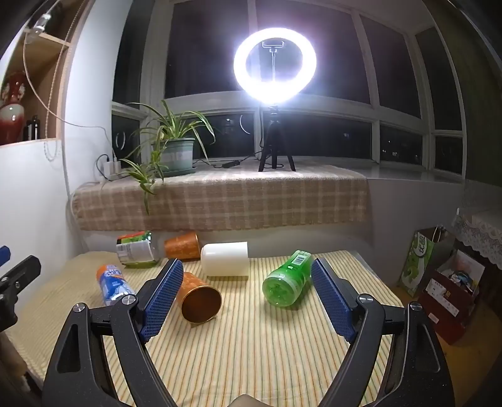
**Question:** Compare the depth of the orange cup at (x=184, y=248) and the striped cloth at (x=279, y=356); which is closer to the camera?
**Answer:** The striped cloth is in front.

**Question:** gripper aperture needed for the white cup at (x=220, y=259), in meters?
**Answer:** Around 0.095 meters, I'd say.

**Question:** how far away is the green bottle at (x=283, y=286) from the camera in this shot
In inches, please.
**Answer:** 11.4 inches.

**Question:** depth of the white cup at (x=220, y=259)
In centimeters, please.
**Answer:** The depth is 36.7 centimeters.

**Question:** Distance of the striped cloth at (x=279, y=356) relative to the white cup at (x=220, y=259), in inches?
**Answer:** Approximately 8.5 inches.

